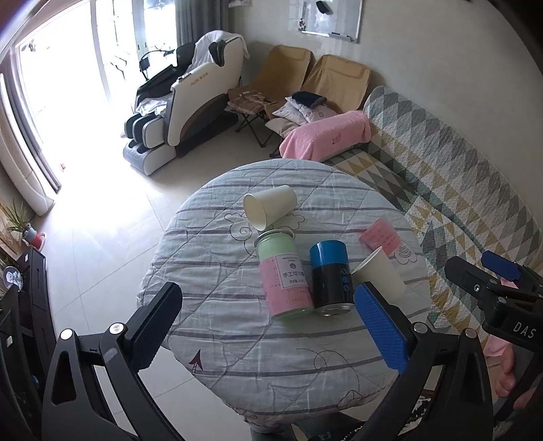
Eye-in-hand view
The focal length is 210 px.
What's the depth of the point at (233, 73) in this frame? Maybe 1580 millimeters.
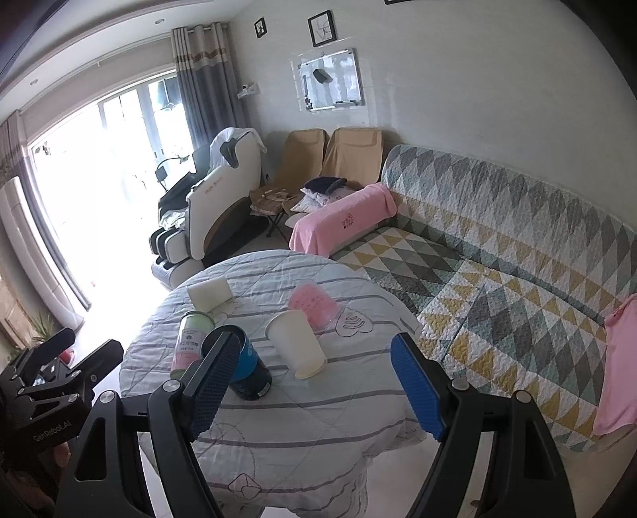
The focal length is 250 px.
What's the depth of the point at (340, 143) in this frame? Maybe 1587 millimeters.
